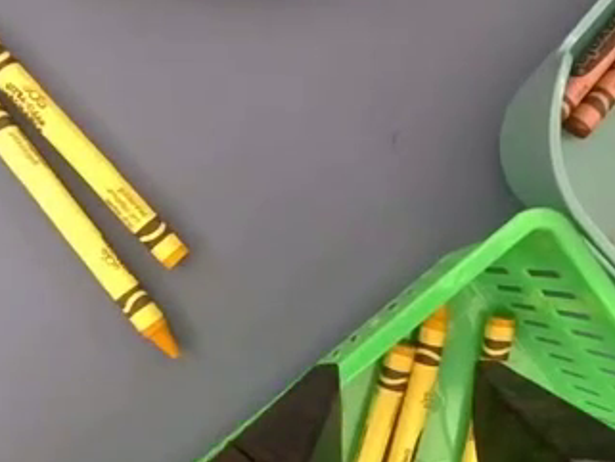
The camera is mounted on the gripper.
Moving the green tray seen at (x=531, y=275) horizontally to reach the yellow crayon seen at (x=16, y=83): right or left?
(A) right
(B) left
B
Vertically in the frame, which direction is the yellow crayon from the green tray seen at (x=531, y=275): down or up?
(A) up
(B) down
A
